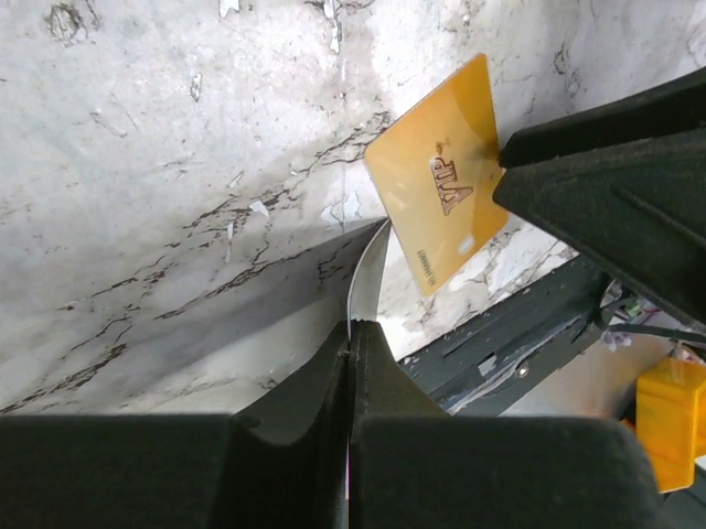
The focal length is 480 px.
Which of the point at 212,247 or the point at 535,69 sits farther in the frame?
the point at 535,69

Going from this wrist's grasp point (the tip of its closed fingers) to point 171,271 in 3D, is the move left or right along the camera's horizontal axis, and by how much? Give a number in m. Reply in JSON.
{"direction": "left", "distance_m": 0.047}

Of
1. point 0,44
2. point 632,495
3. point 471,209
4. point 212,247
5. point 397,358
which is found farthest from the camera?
point 397,358

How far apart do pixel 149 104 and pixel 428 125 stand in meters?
0.09

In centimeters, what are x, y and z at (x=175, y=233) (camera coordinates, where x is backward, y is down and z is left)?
(-12.0, -0.8, 4.3)

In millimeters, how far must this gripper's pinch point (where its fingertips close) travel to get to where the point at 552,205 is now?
75

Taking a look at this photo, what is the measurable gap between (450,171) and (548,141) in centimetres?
3.9

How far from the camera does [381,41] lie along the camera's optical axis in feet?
0.42

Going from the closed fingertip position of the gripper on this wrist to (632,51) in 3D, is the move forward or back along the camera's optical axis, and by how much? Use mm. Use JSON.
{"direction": "forward", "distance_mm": 61}

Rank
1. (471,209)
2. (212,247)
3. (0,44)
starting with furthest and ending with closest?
(471,209) > (212,247) > (0,44)

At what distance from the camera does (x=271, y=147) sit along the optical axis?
0.12 metres

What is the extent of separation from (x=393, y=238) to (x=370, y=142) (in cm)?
4.1

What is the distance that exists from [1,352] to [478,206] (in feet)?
0.53

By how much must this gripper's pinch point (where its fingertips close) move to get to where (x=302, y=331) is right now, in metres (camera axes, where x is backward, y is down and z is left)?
(-0.019, 0.003, 0.018)

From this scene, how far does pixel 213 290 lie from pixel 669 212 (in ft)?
0.45

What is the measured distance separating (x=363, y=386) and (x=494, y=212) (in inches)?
5.35

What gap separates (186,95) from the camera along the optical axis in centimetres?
10.5

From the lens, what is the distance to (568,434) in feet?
0.10

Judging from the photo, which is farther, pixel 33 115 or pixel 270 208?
pixel 270 208

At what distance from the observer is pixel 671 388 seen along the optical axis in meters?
0.63

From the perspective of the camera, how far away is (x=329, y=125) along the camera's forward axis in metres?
0.13

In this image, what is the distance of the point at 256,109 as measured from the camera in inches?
4.57

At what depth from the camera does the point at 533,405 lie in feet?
1.29

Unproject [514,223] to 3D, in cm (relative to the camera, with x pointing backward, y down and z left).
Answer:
(-22.2, -2.0, -7.6)

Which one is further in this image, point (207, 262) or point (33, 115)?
point (207, 262)

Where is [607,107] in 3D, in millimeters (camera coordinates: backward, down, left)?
(-166, -56, -91)

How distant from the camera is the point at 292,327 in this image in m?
0.16
